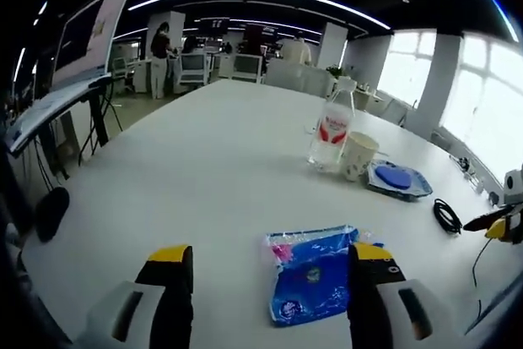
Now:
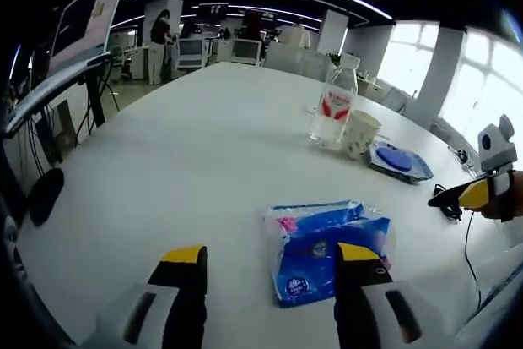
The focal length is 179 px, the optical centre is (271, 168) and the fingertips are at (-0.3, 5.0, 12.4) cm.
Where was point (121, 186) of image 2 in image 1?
[124, 210]
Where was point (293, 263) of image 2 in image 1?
[288, 288]
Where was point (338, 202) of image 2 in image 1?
[334, 227]
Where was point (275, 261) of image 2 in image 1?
[270, 287]
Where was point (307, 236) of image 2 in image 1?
[300, 265]
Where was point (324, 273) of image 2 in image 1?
[318, 296]
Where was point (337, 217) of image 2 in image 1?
[332, 243]
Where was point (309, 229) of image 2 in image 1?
[303, 256]
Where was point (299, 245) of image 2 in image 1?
[293, 272]
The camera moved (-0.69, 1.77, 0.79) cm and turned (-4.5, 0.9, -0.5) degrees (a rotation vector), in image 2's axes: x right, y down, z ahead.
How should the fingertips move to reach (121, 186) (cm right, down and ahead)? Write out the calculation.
Match in image 1: (124, 210)
Lens distortion: too large to triangulate
Estimated depth ≈ 16.6 cm
Right of the camera ≈ -19.1 cm
Down from the camera ≈ 2.2 cm
Offset = (right, down, depth) - fingertips = (-19.1, 2.2, 16.6) - (-0.3, 5.0, 12.4) = (-18.8, -2.8, 4.2) cm
Between the fingers? no
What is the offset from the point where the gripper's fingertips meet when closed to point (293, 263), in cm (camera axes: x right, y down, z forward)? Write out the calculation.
Match in image 1: (288, 288)
Lens distortion: significant, but it mostly cancels in the depth
With the camera's turn undone = (288, 288) rotated by (4.5, -0.9, 0.5) degrees = (283, 269)
Parallax in x = 283 - 293 = -10 px
Pixels from centre = 283 - 271 = 12 px
Depth = (focal length · move right - pixels from centre · move ahead) / parallax = (179 · (-0.69) - 12 · 0.79) / (-10) = (-123.51 - 9.48) / (-10) = -132.99 / (-10) = 13.3 cm
Right of the camera ≈ 1.9 cm
Down from the camera ≈ 7.9 cm
Offset = (right, down, depth) - fingertips = (1.9, 7.9, 13.3) - (-0.3, 5.0, 12.4) = (2.2, 2.9, 0.9) cm
Between the fingers? no
